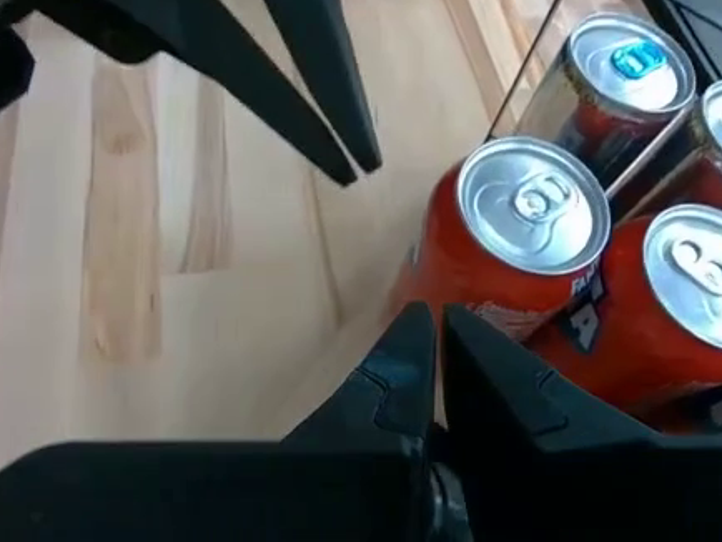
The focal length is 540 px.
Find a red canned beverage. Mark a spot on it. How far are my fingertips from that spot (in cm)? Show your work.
Where the fingertips would meet: pixel (447, 332), depth ≈ 10.9 cm
Red canned beverage: pixel (504, 253), depth ≈ 17.4 cm
Ahead = object depth - fingertip depth = 17.4 - 10.9 = 6.5 cm
Right of the fingertips ≈ 2.5 cm
Down from the fingertips ≈ -1.4 cm
Straight-line distance = √(ahead² + right² + down²) = √(6.5² + 2.5² + (-1.4)²) = 7.1 cm
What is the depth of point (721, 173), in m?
0.198
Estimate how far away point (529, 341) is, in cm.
24.2
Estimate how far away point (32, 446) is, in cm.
26.7
